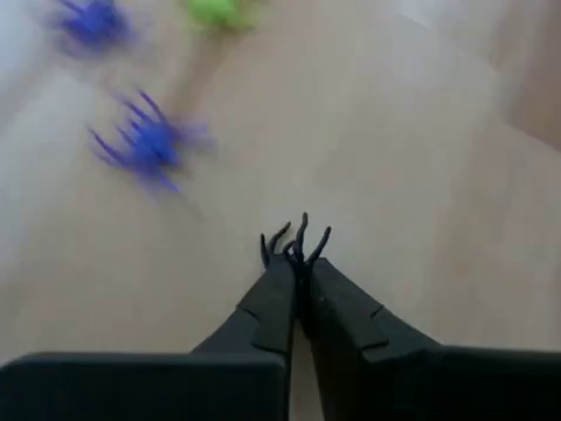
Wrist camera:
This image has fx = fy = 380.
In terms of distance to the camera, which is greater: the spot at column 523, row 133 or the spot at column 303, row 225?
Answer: The spot at column 523, row 133, it's more distant.
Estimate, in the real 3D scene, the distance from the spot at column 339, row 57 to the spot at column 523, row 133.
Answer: Best guess: 6.4 cm.
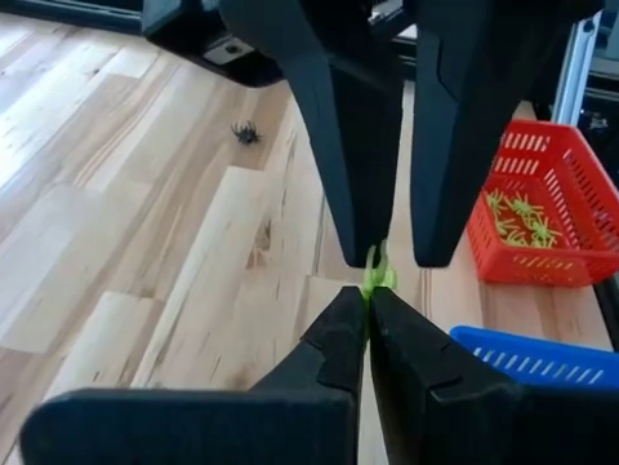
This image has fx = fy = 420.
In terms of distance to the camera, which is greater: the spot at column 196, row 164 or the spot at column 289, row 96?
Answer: The spot at column 289, row 96, it's more distant.
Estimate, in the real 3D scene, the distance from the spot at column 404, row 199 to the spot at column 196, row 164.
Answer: Best guess: 18.9 cm.
